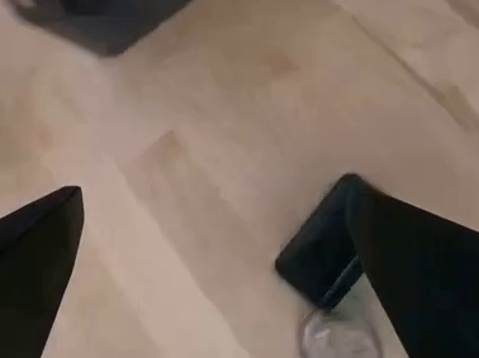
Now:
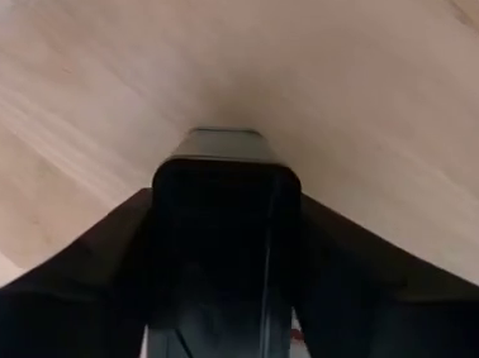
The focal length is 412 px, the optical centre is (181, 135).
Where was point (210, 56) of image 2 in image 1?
[335, 150]
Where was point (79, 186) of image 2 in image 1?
[231, 209]
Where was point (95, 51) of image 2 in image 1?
[264, 130]
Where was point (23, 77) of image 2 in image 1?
[214, 135]
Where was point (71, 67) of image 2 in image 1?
[246, 136]
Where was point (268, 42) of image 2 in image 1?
[373, 150]
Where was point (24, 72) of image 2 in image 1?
[216, 132]
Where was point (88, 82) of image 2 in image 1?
[254, 147]
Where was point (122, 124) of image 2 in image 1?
[269, 177]
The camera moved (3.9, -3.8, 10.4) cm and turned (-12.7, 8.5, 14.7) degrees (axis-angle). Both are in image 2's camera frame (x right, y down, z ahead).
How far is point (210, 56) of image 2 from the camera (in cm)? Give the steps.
Match in image 1: (335, 150)
Lens distortion: small
Without the rotation = (335, 150) rotated by (12.7, -8.5, -14.7) degrees = (259, 28)
Disparity in x = 259 - 210 = 49 px
Pixels from centre = 259 - 181 = 78 px
Depth = (focal length * move right - pixels from centre * move ahead) / disparity = (412 * 3.9 - 78 * 10.4) / 49 = (1606.8 - 811.2) / 49 = 795.6 / 49 = 16.2 cm
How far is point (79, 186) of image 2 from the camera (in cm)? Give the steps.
Match in image 1: (231, 209)
Lens distortion: small
Without the rotation = (231, 209) rotated by (12.7, -8.5, -14.7) degrees = (175, 110)
Disparity in x = 175 - 79 = 96 px
Pixels from centre = 175 - 181 = -6 px
Depth = (focal length * move right - pixels from centre * move ahead) / disparity = (412 * 3.9 - (-6) * 10.4) / 96 = (1606.8 - (-62.4)) / 96 = 1669.2 / 96 = 17.4 cm
